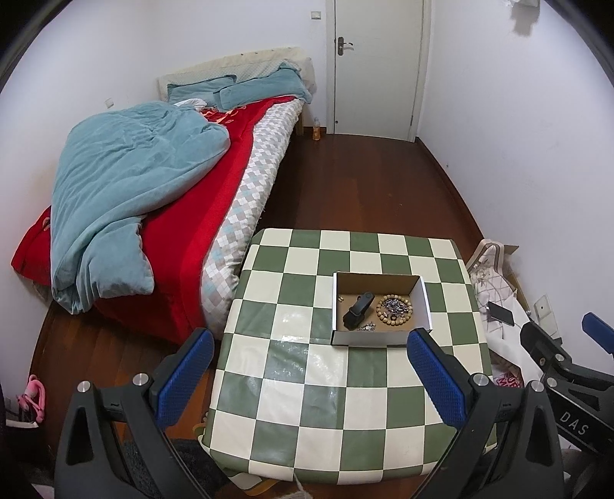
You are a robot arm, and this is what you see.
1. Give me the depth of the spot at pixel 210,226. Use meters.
0.553 meters.
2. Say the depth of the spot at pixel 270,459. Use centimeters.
27.6 centimeters.
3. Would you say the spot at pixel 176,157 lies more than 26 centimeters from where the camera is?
Yes.
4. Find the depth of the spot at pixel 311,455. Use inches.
11.1 inches.
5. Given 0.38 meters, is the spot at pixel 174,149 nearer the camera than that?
No.
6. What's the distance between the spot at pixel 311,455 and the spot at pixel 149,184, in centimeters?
74.9 centimeters.
